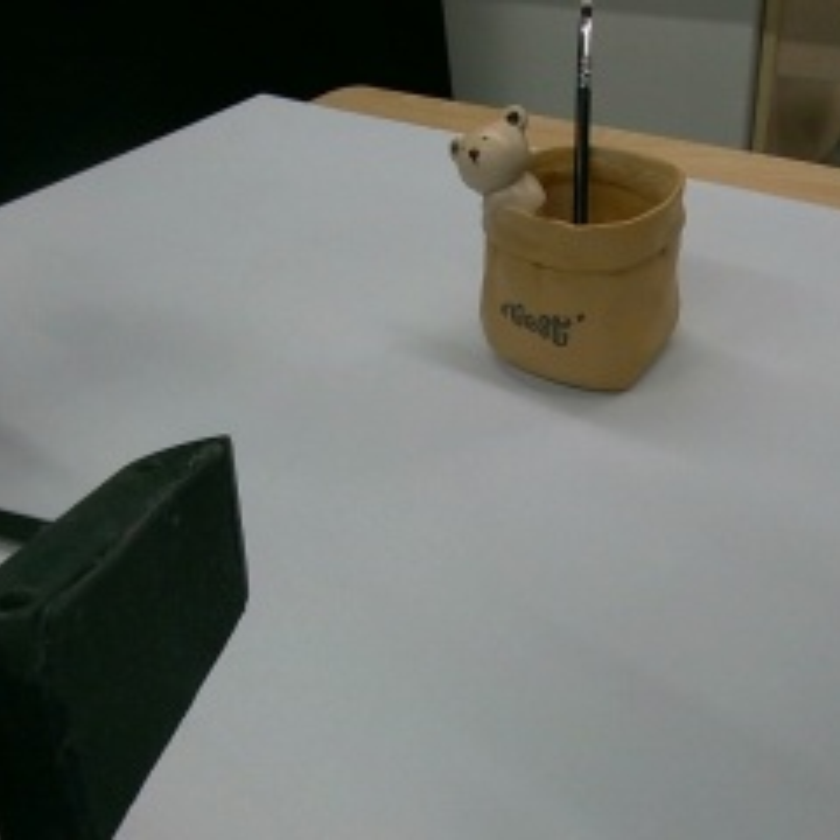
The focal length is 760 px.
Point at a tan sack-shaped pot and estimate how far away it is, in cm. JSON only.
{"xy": [579, 299], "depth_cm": 28.4}
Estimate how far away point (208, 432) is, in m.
0.323
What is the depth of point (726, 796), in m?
0.191
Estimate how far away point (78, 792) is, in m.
0.063
